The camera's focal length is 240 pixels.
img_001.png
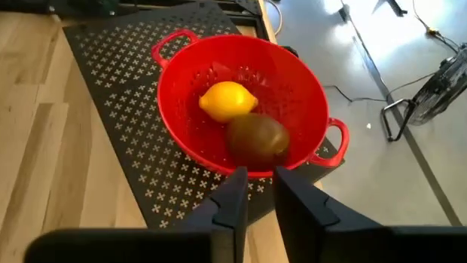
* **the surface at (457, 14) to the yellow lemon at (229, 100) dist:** 361.9 cm
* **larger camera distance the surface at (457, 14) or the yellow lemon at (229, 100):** the surface at (457, 14)
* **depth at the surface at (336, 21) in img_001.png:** 216.8 cm
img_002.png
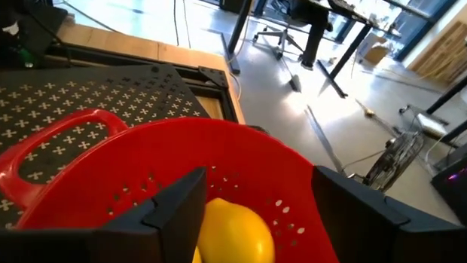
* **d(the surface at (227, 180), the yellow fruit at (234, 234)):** 4.0 cm
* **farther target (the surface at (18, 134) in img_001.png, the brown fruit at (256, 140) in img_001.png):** the surface at (18, 134) in img_001.png
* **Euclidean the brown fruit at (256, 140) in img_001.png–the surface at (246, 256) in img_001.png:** 21.0 cm
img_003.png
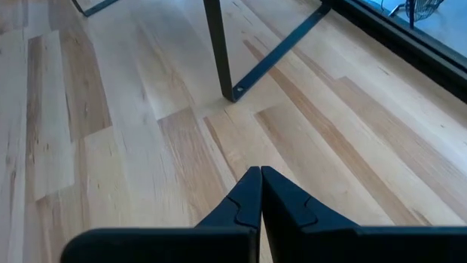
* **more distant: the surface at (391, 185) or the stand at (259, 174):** the surface at (391, 185)
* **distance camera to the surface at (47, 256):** 19.5 cm
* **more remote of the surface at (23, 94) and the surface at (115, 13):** the surface at (115, 13)
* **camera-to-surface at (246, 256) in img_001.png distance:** 33.5 cm
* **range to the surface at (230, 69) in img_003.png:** 29.1 cm
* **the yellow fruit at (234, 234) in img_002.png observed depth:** 12.4 cm
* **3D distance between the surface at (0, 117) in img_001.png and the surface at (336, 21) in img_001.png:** 240.2 cm
